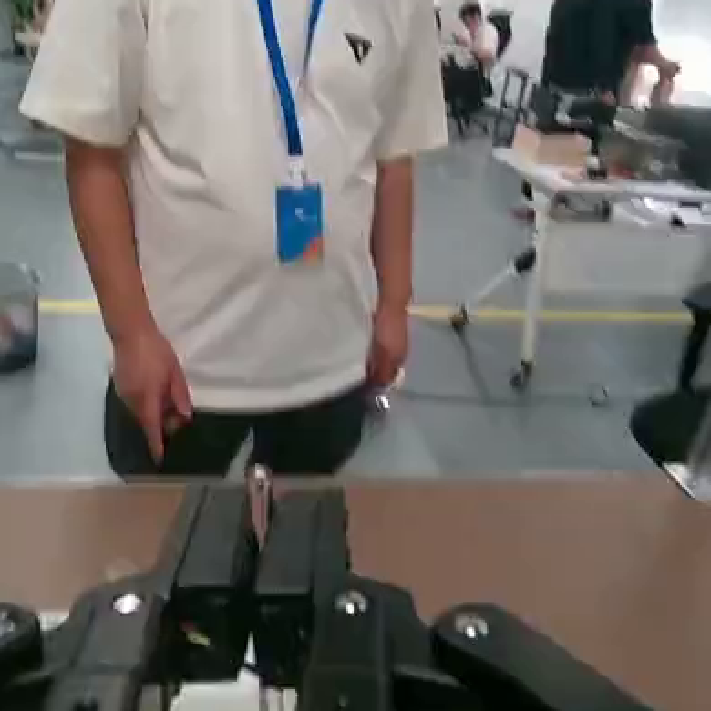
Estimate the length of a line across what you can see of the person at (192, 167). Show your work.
Real size ≈ 45.2 cm
Edges: (66, 167), (412, 167)
Apparent size = 412 − 66 = 346 px
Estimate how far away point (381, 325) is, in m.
0.978
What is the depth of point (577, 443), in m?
2.232
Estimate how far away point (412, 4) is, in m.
0.857
